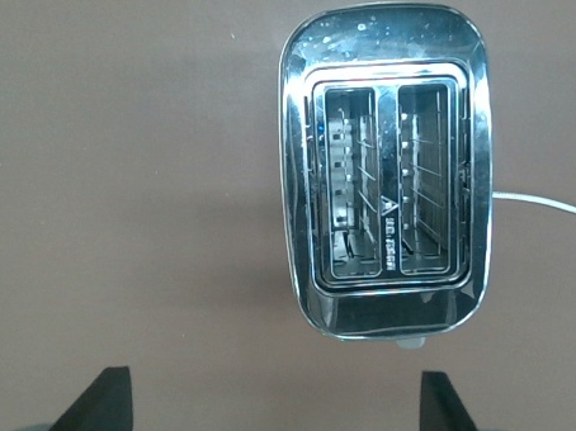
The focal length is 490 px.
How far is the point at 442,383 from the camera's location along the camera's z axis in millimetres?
136

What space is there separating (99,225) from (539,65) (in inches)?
20.18

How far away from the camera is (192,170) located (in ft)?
1.783

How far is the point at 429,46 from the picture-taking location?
0.334 m

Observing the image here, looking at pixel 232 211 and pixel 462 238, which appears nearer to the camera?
pixel 462 238

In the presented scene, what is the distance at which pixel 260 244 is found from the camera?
0.556 metres

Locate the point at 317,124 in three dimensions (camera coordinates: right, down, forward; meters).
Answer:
(0.022, -0.065, 0.350)

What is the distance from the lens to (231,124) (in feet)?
1.746

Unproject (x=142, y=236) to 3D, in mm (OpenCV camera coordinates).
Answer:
(-162, 23, 560)

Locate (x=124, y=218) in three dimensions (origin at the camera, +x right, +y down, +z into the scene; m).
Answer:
(-0.181, 0.003, 0.557)

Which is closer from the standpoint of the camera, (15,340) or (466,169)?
(466,169)

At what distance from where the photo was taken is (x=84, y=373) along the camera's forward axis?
1.949 feet

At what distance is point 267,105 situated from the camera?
1.728 ft

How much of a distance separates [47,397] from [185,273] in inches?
9.10

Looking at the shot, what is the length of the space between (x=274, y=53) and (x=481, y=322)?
385 mm

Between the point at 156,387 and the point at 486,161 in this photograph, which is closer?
the point at 486,161

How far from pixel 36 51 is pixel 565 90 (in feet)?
1.863

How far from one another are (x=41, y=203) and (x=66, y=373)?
8.04 inches

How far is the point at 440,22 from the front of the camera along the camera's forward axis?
33.2 centimetres

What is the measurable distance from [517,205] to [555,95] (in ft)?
0.414

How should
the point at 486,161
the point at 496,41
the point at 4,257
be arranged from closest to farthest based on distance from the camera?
the point at 486,161 → the point at 496,41 → the point at 4,257

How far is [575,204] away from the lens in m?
0.534

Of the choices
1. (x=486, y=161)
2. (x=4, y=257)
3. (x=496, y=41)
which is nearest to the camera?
(x=486, y=161)
